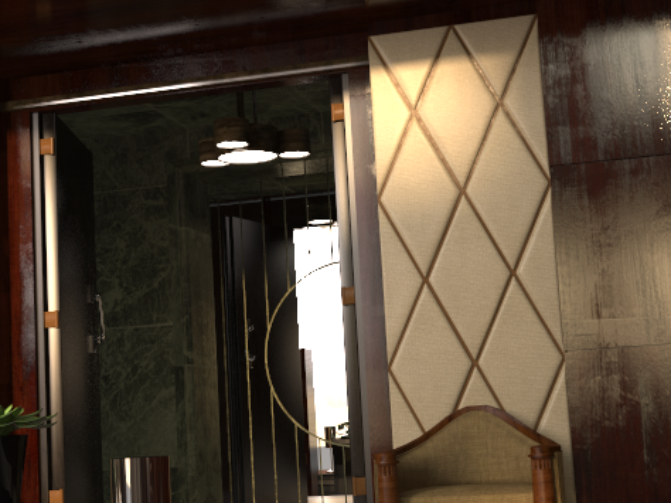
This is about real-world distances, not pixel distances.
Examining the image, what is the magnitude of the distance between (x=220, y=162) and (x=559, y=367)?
2051mm

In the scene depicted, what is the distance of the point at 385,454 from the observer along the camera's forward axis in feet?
12.3

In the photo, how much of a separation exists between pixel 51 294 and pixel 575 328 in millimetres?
2018

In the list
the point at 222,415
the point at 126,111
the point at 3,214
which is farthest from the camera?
the point at 222,415

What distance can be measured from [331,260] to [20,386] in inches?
81.2

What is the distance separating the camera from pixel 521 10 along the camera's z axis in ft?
14.3

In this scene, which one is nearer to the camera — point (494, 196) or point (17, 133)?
point (494, 196)

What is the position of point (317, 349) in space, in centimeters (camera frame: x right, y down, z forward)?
(-9, 49, 634)

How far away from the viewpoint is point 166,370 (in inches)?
244

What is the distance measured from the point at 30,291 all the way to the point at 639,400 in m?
2.30

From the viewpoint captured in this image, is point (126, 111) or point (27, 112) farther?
point (126, 111)

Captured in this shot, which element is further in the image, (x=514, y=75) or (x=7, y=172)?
(x=7, y=172)

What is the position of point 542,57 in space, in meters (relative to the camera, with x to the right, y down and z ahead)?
(0.69, -0.65, 4.20)

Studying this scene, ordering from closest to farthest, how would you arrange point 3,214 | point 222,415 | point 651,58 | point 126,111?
point 651,58
point 3,214
point 126,111
point 222,415

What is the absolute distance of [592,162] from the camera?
4132 mm

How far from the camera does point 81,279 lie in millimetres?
5250

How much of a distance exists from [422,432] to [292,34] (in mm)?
1511

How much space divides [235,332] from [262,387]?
0.32 meters

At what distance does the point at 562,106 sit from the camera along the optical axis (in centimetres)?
417

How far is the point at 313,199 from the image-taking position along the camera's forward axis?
644 centimetres

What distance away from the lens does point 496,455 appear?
13.2 ft

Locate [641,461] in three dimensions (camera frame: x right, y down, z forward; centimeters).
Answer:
(96, 66, 398)

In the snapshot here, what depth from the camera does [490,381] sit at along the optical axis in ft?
13.8
